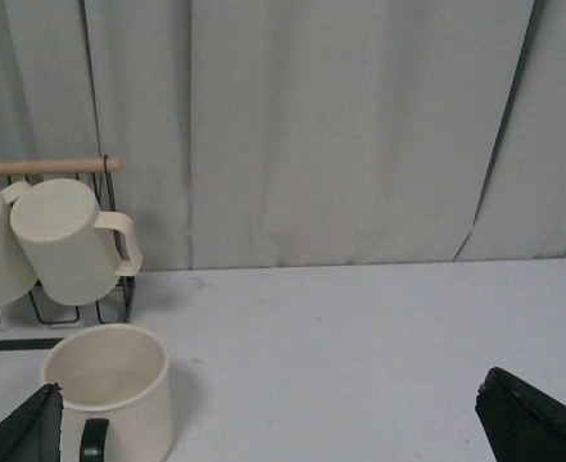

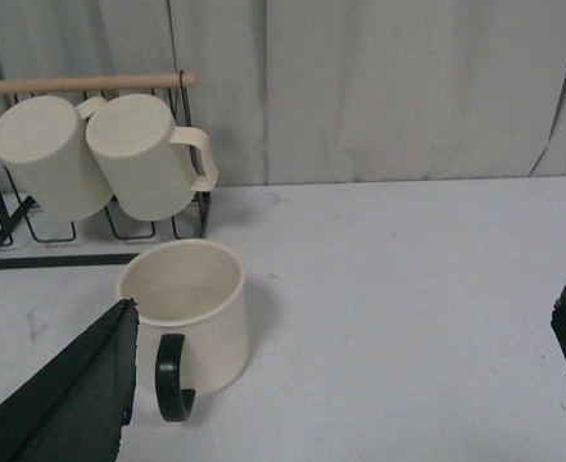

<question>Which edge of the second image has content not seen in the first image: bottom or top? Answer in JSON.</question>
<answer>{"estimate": "bottom"}</answer>
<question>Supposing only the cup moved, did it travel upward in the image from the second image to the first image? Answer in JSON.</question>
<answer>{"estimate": "no"}</answer>
